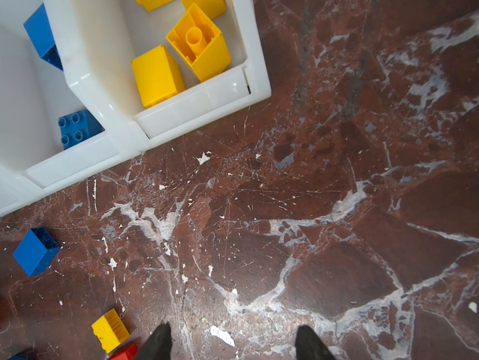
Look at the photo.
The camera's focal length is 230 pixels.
Which side of the blue brick at (79, 125) do I nudge, left or right, so it ends up farther from the middle of the image?
right
If this photo were mirrored horizontally, would the small yellow lego at (109, 329) appear to the right or left of the blue lego at (37, 248)?
left
To swap the blue lego at (37, 248) and the small yellow lego at (109, 329), which way should someone at the camera slide the blue lego at (37, 248), left or right?
right
